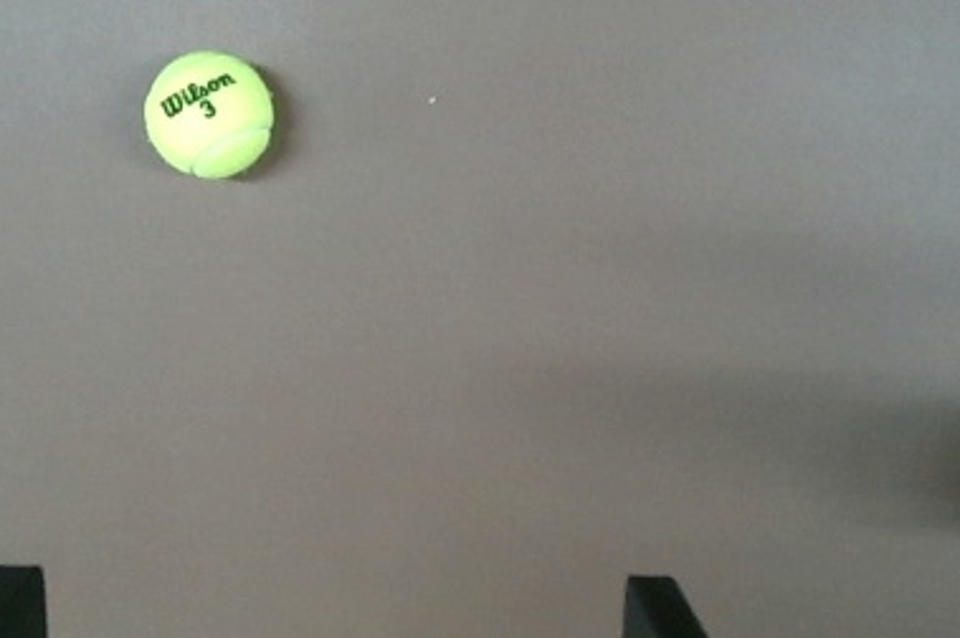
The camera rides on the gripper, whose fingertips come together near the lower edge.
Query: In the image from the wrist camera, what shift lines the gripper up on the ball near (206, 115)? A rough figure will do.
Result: left 9 cm, then up 11 cm
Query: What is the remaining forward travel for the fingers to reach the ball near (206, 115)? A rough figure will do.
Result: 36 cm
